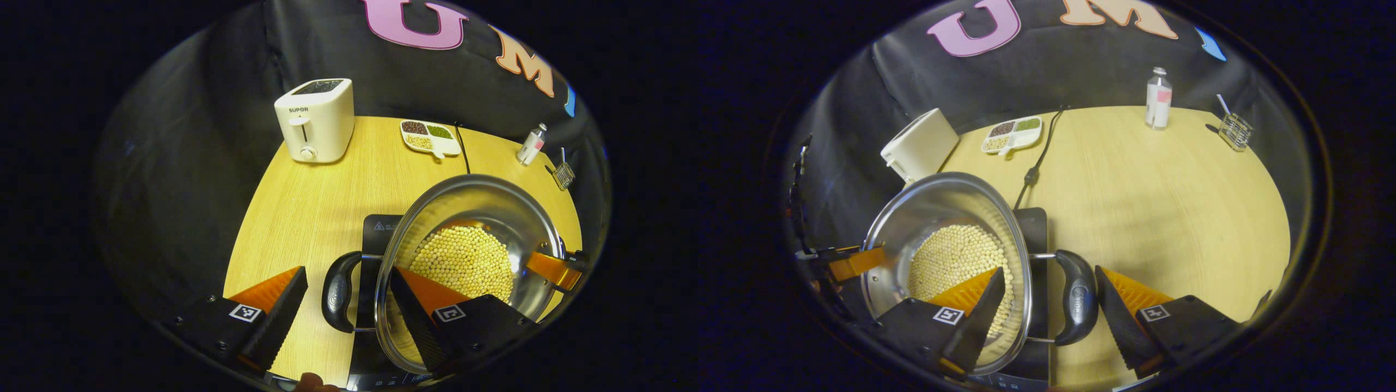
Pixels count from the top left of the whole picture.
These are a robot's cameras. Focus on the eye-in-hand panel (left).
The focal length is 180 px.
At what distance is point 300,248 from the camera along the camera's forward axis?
0.847 feet

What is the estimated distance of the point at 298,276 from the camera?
0.12 metres

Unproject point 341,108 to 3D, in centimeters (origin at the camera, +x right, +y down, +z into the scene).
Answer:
(-1.5, -18.8, 27.8)

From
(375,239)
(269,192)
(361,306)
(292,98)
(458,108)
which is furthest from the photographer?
(458,108)

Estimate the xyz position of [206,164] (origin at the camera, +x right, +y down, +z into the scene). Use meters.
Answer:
(-0.276, -0.076, 0.248)

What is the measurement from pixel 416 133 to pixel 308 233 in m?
0.38

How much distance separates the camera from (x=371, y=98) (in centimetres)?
45.1

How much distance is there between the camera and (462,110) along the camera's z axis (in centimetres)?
40.0

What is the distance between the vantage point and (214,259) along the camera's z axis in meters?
0.26

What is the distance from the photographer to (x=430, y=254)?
0.588ft

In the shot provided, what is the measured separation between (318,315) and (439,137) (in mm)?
521

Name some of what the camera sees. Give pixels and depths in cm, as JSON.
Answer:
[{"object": "white toaster", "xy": [316, 120], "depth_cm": 26.1}, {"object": "black induction cooktop", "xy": [381, 225], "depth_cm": 22.6}, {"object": "steel pot", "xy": [491, 202], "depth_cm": 17.2}]

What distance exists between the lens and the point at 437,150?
36.5 cm

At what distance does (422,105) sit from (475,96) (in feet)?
0.61

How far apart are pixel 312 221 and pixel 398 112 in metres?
0.47

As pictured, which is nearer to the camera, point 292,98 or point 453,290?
point 453,290

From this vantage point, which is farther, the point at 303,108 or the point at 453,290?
the point at 303,108

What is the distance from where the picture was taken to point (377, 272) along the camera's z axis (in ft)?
0.61
